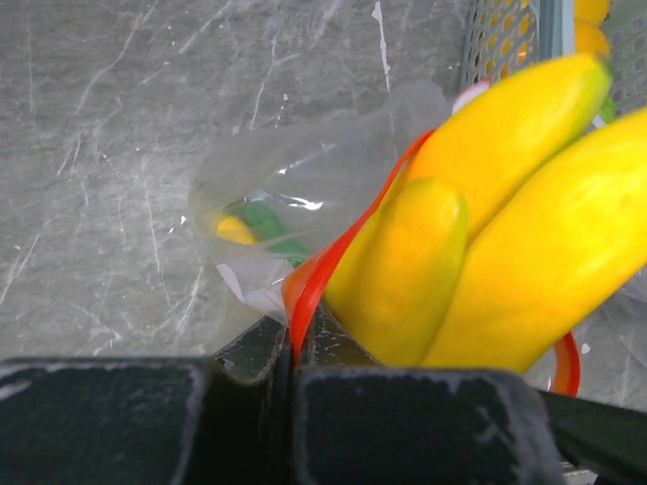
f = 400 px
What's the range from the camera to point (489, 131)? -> 130 millimeters.
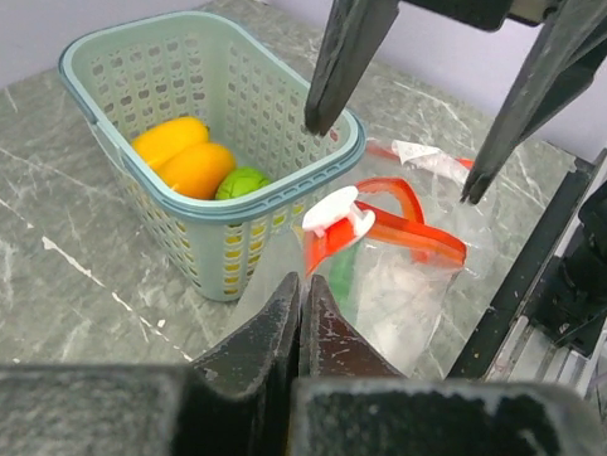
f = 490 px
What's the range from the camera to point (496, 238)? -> 609 millimeters.
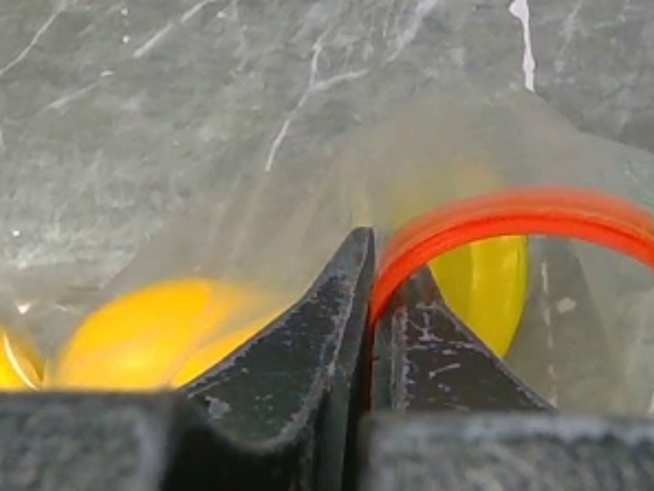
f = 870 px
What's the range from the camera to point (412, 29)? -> 427 millimeters.
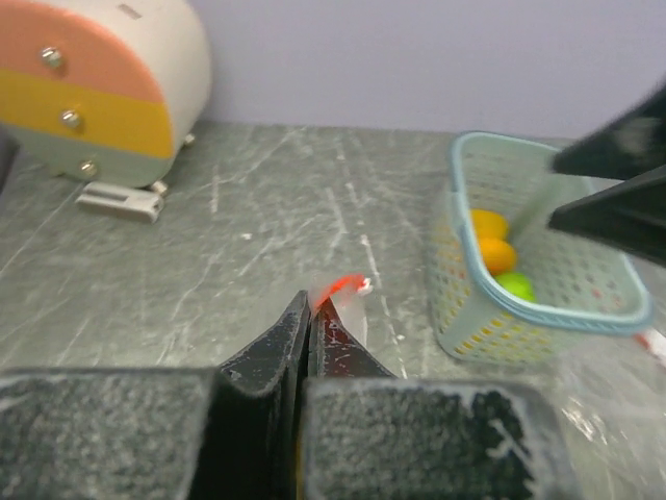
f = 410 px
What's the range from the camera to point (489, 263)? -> 567 millimeters.
